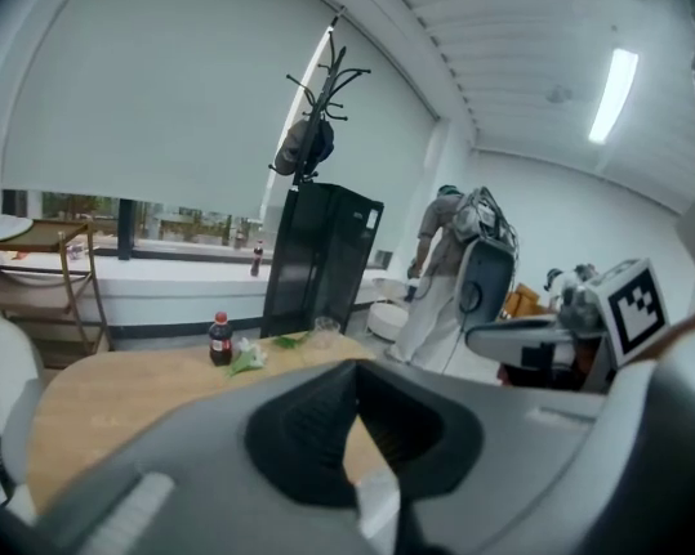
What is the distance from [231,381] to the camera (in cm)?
41.3

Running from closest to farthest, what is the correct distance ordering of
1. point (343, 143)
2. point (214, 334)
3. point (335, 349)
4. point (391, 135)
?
point (214, 334) < point (335, 349) < point (343, 143) < point (391, 135)

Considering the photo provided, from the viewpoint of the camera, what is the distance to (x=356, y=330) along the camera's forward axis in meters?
1.638

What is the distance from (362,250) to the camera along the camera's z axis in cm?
105.8

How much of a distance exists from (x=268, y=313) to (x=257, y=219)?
0.624 m

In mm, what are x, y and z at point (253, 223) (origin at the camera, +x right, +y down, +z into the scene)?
(-624, -353, 1179)

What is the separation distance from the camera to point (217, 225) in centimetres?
106.1

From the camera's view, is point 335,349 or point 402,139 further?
point 402,139

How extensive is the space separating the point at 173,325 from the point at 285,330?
2.106 ft

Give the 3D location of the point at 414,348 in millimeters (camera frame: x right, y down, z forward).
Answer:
(417, 448, 1155)

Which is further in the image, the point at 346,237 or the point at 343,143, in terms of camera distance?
the point at 343,143

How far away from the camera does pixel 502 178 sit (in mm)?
2117

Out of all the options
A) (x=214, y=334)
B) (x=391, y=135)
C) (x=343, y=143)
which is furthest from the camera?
(x=391, y=135)

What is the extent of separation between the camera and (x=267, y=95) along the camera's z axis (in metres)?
0.793

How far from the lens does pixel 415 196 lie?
2110mm

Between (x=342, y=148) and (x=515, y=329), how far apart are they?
1512 mm

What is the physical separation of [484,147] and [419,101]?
1353mm

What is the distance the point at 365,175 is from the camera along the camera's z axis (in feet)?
4.983

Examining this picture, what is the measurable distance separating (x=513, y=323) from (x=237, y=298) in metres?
1.219

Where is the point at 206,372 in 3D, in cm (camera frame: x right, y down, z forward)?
(-34.8, 24.4, 40.2)

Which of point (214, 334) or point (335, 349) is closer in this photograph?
point (214, 334)

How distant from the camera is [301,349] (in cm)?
61.6

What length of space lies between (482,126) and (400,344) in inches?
116.60
